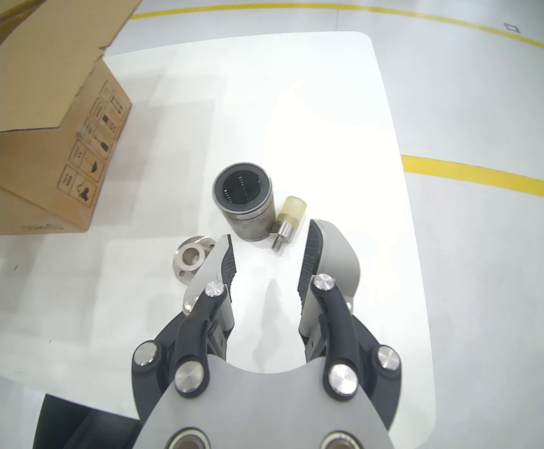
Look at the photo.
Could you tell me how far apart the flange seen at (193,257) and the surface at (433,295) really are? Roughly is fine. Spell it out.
eighty-four centimetres

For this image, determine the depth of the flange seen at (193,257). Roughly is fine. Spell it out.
twenty-one centimetres

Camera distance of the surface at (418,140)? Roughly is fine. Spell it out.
one hundred two centimetres

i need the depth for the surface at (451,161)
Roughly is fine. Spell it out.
ninety-five centimetres

